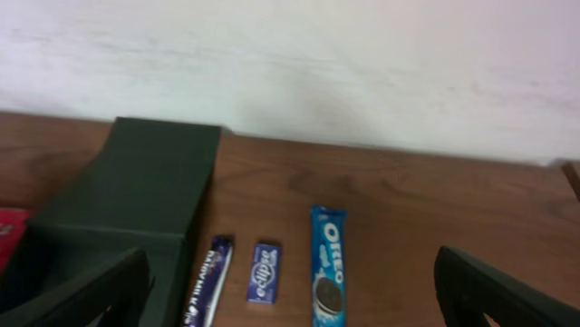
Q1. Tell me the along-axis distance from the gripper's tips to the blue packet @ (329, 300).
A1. Looks like 20.7 cm.

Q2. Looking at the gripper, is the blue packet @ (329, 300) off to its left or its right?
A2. right

